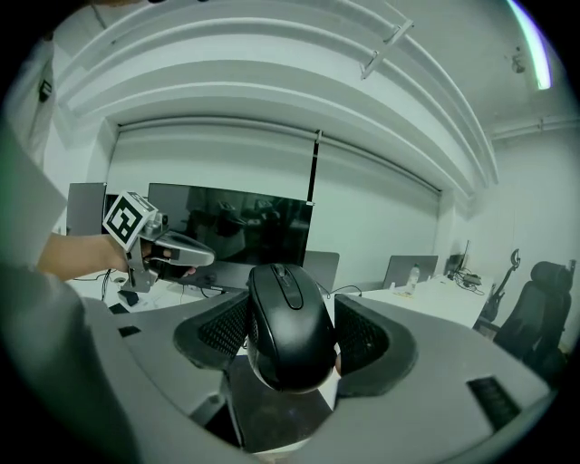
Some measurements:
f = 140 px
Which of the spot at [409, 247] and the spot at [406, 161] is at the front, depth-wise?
spot at [406, 161]
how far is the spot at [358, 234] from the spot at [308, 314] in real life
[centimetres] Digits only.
108.2
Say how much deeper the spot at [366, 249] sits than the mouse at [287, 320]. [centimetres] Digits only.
97.4
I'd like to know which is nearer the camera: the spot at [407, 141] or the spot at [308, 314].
spot at [308, 314]
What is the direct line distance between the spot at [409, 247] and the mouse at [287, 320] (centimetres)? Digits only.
165.9
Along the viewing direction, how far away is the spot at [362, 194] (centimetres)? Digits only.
102.0
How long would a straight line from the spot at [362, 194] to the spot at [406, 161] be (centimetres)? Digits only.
58.5
